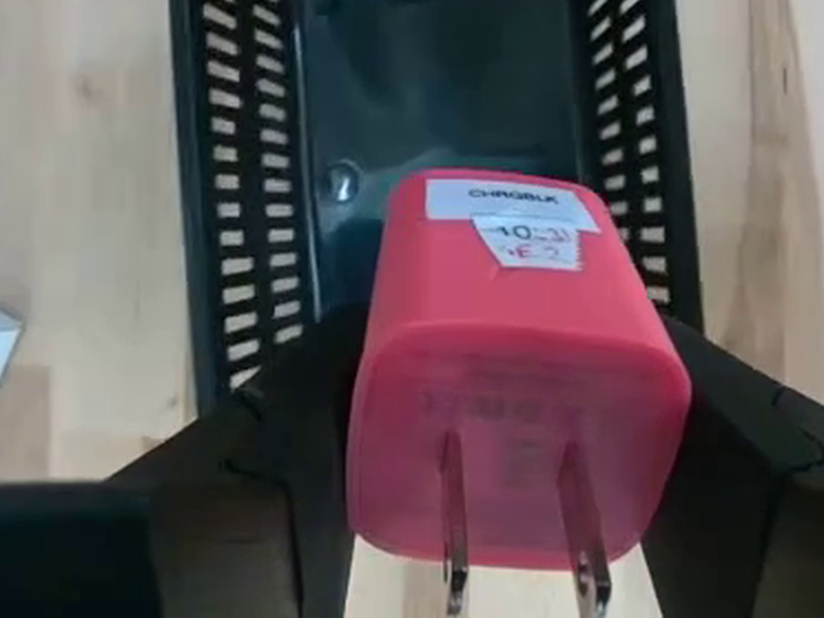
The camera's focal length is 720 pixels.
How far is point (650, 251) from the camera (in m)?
0.18
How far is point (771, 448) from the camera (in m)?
0.07
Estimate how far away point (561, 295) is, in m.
0.07
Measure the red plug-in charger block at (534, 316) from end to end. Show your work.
Real size ≈ 4.8 cm
Endpoints: (494, 564), (557, 181)
Size in the image = √((557 − 494)² + (564 − 181)²) = 388 px
